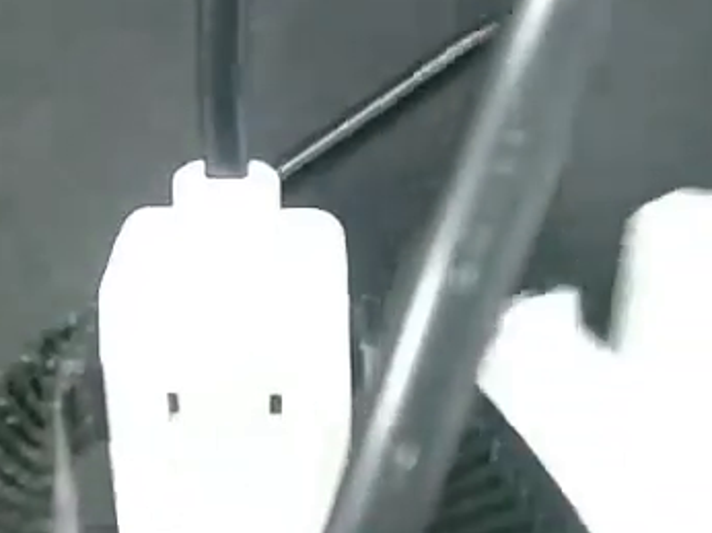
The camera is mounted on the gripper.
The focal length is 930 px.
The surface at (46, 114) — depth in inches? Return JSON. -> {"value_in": 6.0}
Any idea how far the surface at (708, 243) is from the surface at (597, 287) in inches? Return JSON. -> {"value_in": 0.9}
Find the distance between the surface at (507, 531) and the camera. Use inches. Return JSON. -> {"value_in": 3.7}
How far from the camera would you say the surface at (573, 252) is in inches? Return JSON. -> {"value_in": 6.5}
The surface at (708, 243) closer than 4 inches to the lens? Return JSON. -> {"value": false}
